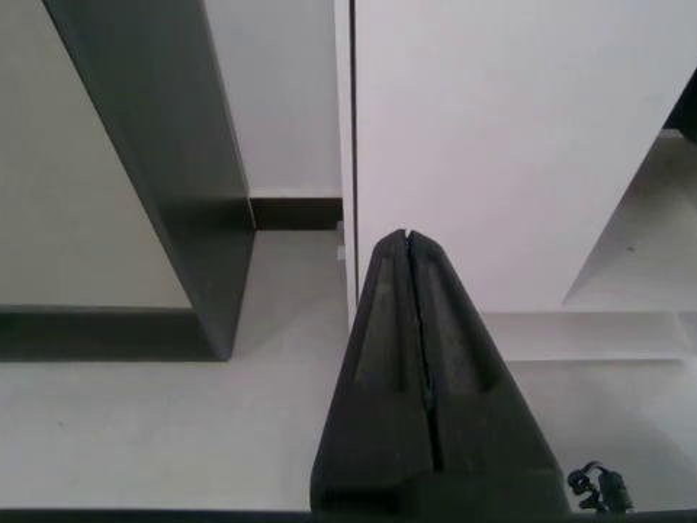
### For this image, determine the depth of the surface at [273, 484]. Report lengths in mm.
Roughly 655 millimeters.

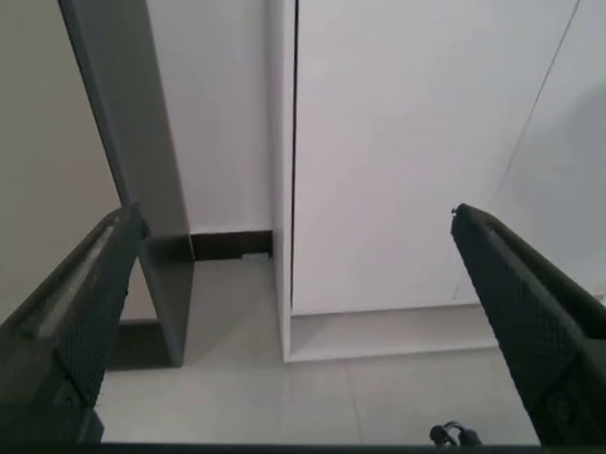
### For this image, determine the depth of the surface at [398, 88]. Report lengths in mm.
Roughly 459 millimeters.

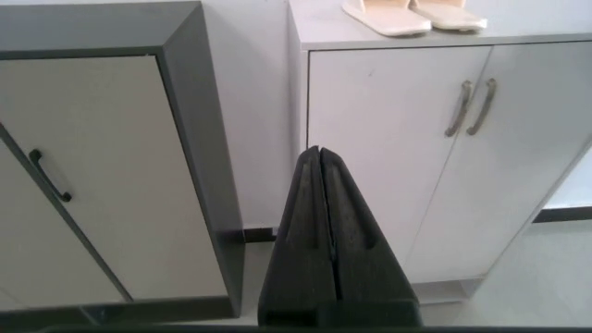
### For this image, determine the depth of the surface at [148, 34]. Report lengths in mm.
Roughly 432 millimeters.

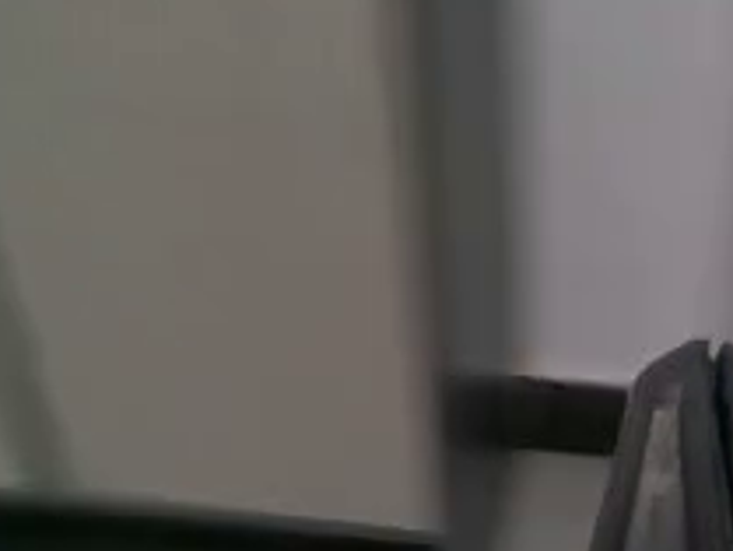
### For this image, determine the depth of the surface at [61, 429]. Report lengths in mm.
Roughly 808 millimeters.

